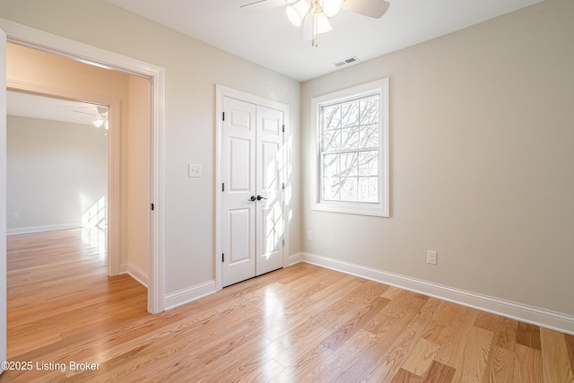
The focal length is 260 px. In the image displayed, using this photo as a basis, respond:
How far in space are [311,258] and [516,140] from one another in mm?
2572

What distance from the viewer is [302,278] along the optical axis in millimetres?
3109

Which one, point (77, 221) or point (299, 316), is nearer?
point (299, 316)

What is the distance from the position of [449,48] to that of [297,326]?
2867 mm

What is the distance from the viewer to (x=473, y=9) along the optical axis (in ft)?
6.86

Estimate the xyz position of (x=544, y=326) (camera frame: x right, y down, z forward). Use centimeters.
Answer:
(203, 107, 203)

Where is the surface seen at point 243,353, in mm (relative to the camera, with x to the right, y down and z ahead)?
(-295, 1101, 1744)

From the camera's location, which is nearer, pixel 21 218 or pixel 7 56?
pixel 7 56

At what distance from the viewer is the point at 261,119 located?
10.4 feet

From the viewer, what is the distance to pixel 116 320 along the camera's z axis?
2162 mm

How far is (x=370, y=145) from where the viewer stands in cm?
306

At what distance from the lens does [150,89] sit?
7.50ft

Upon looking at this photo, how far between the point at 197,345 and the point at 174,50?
98.6 inches

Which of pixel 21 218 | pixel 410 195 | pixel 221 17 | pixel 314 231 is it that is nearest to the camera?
pixel 221 17

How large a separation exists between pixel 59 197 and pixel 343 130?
6792 millimetres

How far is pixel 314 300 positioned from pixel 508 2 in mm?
2987

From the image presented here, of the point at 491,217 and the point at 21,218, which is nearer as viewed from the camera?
the point at 491,217

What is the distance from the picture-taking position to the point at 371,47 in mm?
2699

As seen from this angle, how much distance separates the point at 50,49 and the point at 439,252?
3602 mm

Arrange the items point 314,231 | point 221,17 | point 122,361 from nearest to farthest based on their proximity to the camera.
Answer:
point 122,361
point 221,17
point 314,231

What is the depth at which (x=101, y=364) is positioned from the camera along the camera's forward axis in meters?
1.63

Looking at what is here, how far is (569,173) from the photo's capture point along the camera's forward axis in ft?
6.36

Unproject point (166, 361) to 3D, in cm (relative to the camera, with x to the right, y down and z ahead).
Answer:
(-78, 110, 166)
